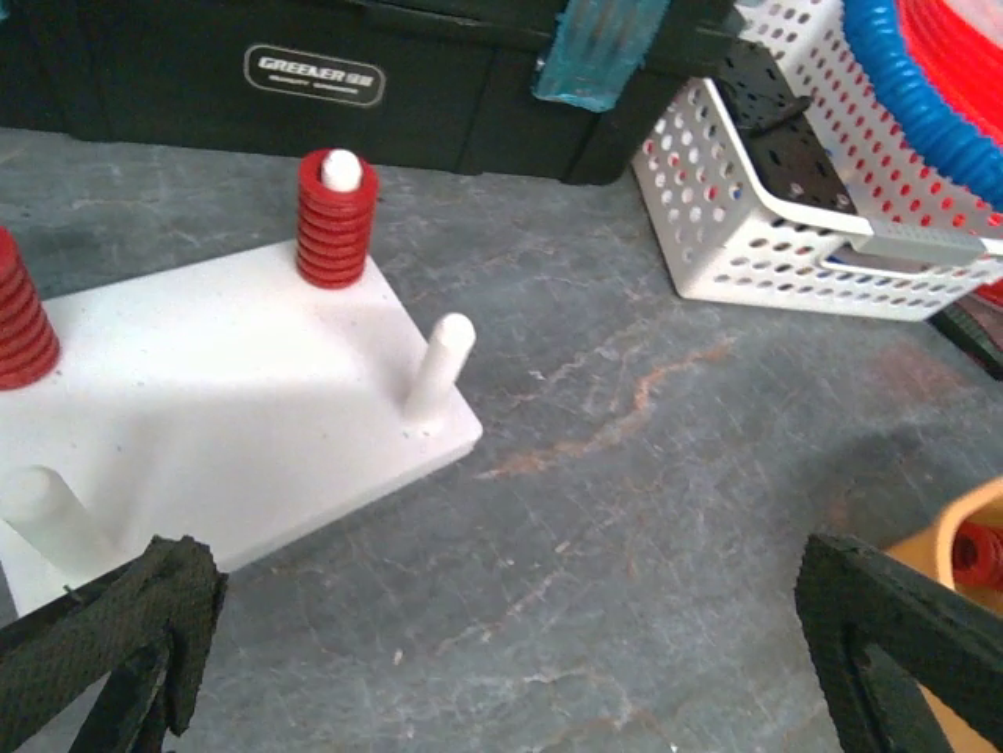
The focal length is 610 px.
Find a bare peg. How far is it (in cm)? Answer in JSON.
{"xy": [439, 363], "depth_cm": 21.9}
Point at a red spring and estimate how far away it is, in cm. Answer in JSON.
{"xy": [337, 220], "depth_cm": 23.3}
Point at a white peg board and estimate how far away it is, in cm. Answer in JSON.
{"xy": [235, 394], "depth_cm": 22.6}
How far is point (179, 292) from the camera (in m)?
0.242
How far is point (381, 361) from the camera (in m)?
0.253
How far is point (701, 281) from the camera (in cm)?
33.5
